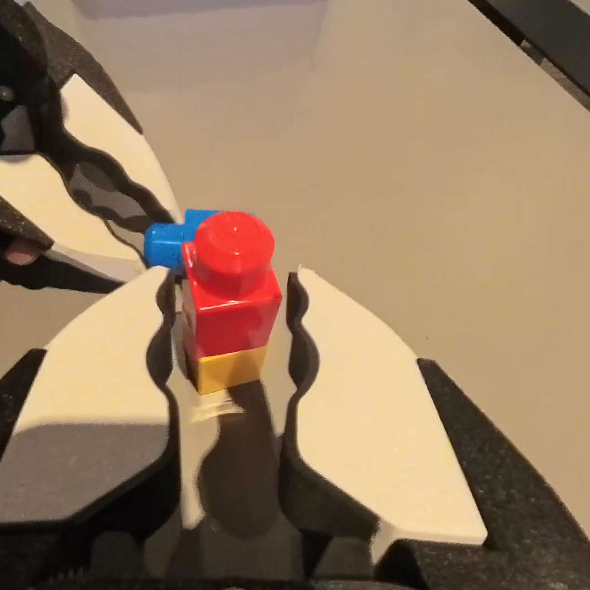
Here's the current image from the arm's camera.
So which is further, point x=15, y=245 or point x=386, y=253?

point x=386, y=253

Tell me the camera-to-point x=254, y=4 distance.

44.0 cm

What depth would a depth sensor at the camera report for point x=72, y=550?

5.9 cm

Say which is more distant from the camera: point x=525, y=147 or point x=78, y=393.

point x=525, y=147

